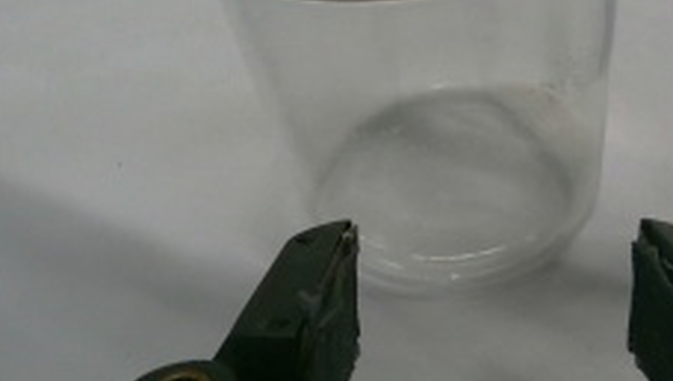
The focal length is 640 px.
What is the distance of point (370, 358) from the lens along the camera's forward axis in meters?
0.141

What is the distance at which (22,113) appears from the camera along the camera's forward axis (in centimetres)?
24.4

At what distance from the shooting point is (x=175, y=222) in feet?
0.612

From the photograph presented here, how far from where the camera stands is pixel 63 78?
254 mm

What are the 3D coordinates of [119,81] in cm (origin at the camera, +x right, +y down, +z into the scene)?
(-7.5, -3.8, 24.5)

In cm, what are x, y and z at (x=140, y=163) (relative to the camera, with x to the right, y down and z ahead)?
(-5.8, -0.8, 20.9)

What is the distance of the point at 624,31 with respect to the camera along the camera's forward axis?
20.3 cm

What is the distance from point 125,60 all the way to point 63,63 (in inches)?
1.01

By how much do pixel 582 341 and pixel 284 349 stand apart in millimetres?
84

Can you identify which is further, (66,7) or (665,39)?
(66,7)

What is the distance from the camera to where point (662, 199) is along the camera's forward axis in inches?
5.96

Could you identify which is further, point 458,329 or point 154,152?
point 154,152

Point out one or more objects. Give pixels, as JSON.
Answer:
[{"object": "clear pitcher", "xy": [453, 101]}]

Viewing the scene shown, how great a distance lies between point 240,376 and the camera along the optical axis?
0.239 ft

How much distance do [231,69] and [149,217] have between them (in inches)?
2.71

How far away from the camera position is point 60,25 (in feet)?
0.936

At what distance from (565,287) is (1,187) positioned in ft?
0.564

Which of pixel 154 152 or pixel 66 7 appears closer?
pixel 154 152
